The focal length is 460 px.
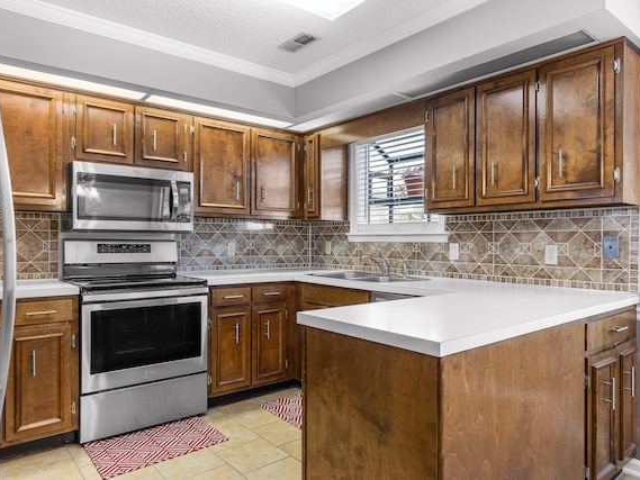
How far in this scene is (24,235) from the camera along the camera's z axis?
120 inches

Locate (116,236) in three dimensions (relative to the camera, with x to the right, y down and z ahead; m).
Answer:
(-1.42, -0.02, 3.23)

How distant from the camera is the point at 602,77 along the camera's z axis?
7.20 feet

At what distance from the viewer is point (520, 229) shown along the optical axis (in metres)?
2.85

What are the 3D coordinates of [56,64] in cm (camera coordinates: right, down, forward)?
(-154, -103, 272)

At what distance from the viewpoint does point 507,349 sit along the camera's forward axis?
1429 millimetres

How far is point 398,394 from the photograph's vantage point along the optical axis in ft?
4.27

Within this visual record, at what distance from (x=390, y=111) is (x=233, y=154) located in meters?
1.27

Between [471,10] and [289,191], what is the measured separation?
6.74ft

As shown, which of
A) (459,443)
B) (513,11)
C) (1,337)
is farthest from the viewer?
(513,11)

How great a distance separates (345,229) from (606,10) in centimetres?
258

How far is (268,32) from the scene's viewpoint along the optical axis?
2.95 meters

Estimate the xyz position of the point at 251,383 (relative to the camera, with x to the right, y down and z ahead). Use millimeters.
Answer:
(-503, 1058, 3374)

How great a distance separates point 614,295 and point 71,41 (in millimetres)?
3361

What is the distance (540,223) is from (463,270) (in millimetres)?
622

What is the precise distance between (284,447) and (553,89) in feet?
8.02

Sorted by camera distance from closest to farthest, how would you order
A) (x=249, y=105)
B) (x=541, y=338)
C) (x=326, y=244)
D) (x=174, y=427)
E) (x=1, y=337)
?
(x=1, y=337) < (x=541, y=338) < (x=174, y=427) < (x=249, y=105) < (x=326, y=244)

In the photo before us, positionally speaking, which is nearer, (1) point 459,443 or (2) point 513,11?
(1) point 459,443

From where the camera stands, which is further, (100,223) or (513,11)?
(100,223)

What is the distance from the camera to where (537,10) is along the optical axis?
2.17 metres

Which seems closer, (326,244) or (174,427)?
(174,427)

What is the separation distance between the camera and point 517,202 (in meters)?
2.52

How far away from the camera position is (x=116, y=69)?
2922mm
